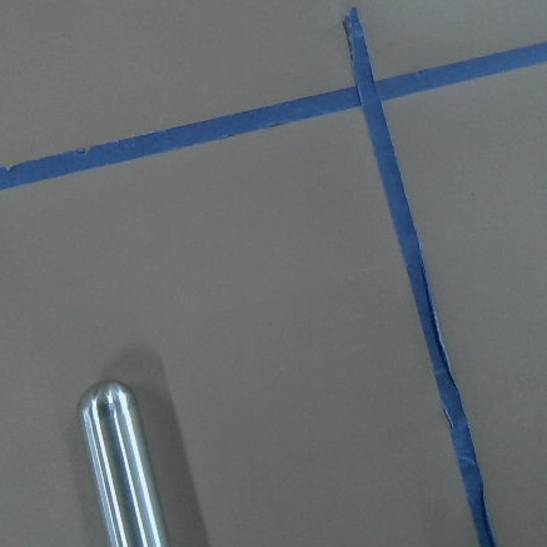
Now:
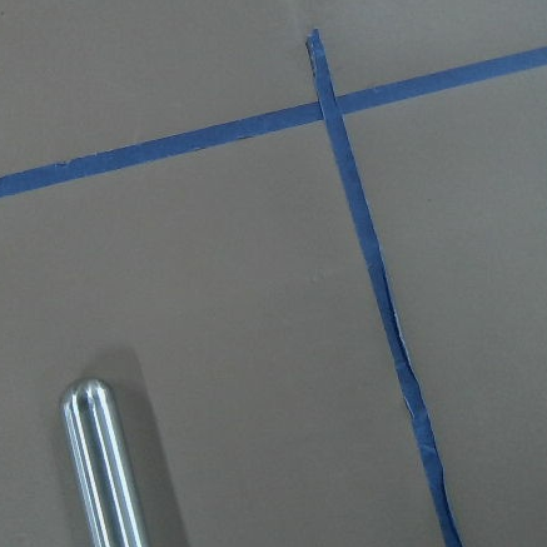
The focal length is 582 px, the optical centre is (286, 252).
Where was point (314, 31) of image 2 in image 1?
[353, 10]
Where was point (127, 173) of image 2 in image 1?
[150, 162]
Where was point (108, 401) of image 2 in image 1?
[129, 406]
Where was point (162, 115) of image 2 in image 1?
[188, 100]
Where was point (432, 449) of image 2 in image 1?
[472, 461]
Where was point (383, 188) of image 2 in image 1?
[424, 181]
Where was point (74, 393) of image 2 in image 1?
[94, 398]
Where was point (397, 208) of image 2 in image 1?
[439, 202]
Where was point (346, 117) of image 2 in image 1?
[385, 103]
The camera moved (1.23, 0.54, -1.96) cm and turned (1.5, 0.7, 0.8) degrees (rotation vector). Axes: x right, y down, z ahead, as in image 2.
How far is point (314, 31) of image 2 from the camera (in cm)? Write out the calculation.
Match in image 1: (353, 10)
Lens distortion: small
Without the rotation = (353, 10) rotated by (-1.5, -0.7, -0.8) degrees = (342, 27)
Shift in x = 342 - 314 = 28 px
Pixels from centre = 342 - 286 = 56 px
Depth = (focal length * move right - pixels from centre * move ahead) / shift = (582 * 1.23 - 56 * (-1.96)) / 28 = (715.86 - (-109.76)) / 28 = 825.62 / 28 = 29.5 cm
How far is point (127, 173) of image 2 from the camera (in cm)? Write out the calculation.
Match in image 1: (150, 162)
Lens distortion: small
Without the rotation = (150, 162) rotated by (-1.5, -0.7, -0.8) degrees = (142, 179)
Shift in x = 142 - 127 = 15 px
Pixels from centre = 142 - 286 = -144 px
Depth = (focal length * move right - pixels from centre * move ahead) / shift = (582 * 1.23 - (-144) * (-1.96)) / 15 = (715.86 - 282.24) / 15 = 433.62 / 15 = 28.9 cm
